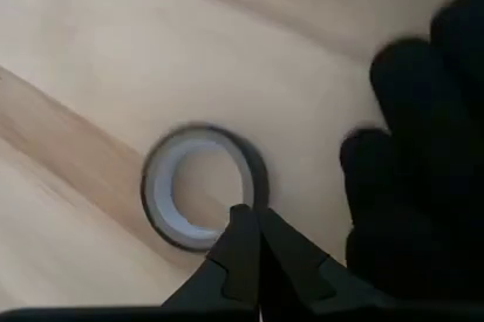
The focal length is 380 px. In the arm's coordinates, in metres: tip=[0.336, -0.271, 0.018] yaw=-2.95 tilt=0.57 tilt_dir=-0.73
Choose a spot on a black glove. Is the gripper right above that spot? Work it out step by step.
Black glove: pixel (474, 189)
Spot straight below the gripper: (276, 222)
Gap right in the picture ≈ 0.054 m
Gap up in the picture ≈ 0.011 m
Picture right, in the arm's axes = (cos(yaw), sin(yaw)) = (cos(-2.95), sin(-2.95)) = (-0.982, -0.190)
Picture up, in the arm's axes = (-sin(yaw), cos(yaw)) = (0.190, -0.982)
Move = gap right · picture right + gap up · picture up = 0.054 · (-0.982, -0.190) + 0.011 · (0.190, -0.982) = (-0.051, -0.021) m
New position = tip + move = (0.336, -0.271) + (-0.051, -0.021) = (0.285, -0.292) m
Distance to move = √((-0.051)² + (-0.021)²) = 0.055 m
Lined up (within 0.02 m)? 0.055 ≥ 0.02, so no
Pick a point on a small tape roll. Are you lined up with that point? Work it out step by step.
Small tape roll: pixel (197, 137)
Spot straight below the gripper: (276, 222)
Gap right in the picture ≈ -0.026 m
Gap up in the picture ≈ 0.028 m
Picture right, in the arm's axes = (cos(yaw), sin(yaw)) = (cos(-2.95), sin(-2.95)) = (-0.982, -0.190)
Picture up, in the arm's axes = (-sin(yaw), cos(yaw)) = (0.190, -0.982)
Move = gap right · picture right + gap up · picture up = -0.026 · (-0.982, -0.190) + 0.028 · (0.190, -0.982) = (0.031, -0.023) m
New position = tip + move = (0.336, -0.271) + (0.031, -0.023) = (0.367, -0.294) m
Distance to move = √(0.031² + (-0.023)²) = 0.039 m
Lined up (within 0.02 m)? 0.039 ≥ 0.02, so no
